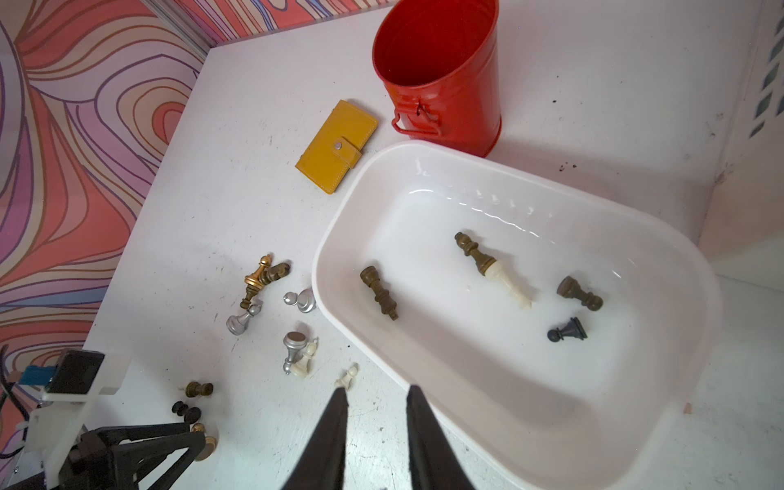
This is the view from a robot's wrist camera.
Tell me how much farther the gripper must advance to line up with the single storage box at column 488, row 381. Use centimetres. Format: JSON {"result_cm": 9.5}
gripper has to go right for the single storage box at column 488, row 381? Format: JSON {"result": true}
